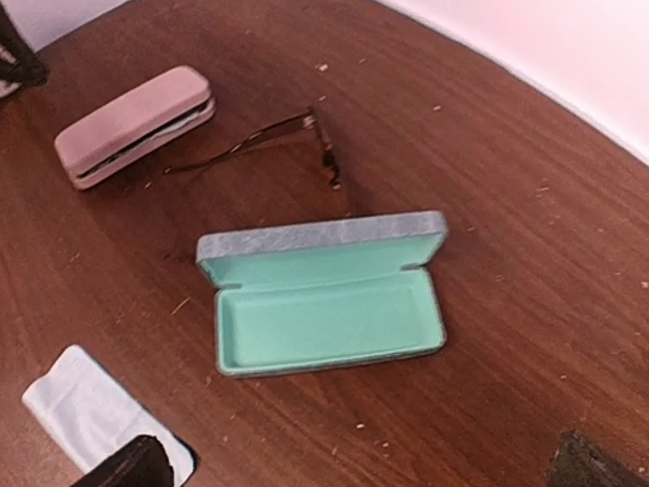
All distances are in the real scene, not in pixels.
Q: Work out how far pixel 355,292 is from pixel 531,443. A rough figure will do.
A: 18 centimetres.
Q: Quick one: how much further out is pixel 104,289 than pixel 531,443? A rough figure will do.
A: 6 centimetres.
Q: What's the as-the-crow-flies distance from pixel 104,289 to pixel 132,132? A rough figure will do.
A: 15 centimetres.
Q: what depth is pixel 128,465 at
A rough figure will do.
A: 8 centimetres.
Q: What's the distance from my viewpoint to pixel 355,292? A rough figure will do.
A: 34 centimetres.
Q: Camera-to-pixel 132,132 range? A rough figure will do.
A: 39 centimetres.
